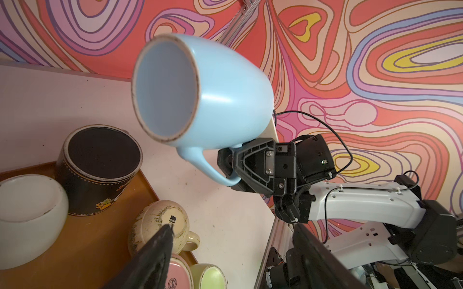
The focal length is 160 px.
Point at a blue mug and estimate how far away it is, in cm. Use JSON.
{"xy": [203, 93], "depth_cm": 9.8}
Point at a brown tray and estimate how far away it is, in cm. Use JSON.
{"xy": [87, 256], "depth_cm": 25.3}
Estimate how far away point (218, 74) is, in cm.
10.3
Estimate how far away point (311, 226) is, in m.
0.722
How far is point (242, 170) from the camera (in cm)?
16.6
